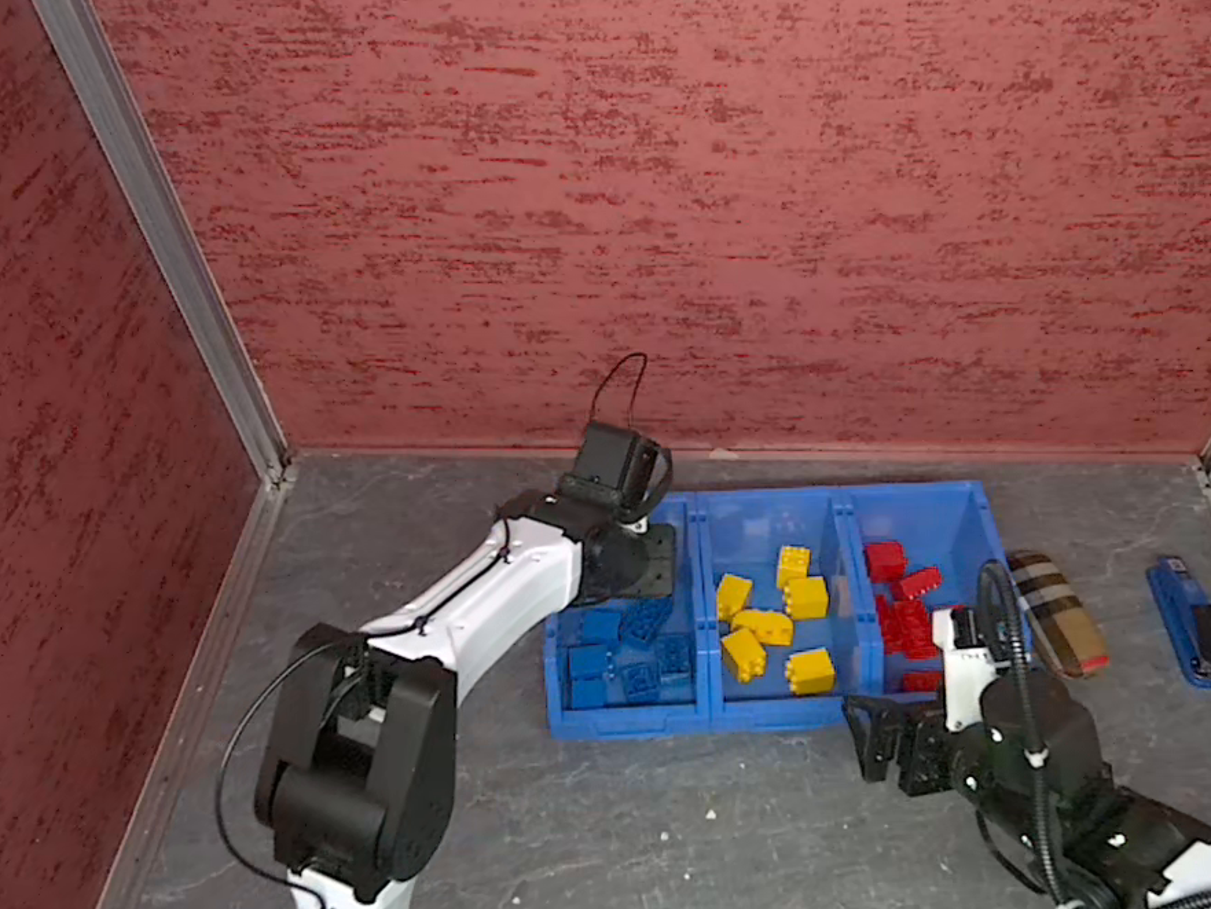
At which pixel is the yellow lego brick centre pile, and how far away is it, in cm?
(804, 597), 106.5 cm
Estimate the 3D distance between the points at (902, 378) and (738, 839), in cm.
56.2
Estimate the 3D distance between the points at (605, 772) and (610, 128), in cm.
61.4
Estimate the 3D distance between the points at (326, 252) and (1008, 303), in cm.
73.4
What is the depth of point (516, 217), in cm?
101.1
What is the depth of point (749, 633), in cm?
104.4
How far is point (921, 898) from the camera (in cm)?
89.4
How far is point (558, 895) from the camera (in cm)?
89.6
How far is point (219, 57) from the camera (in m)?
0.90
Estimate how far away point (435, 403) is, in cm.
121.7
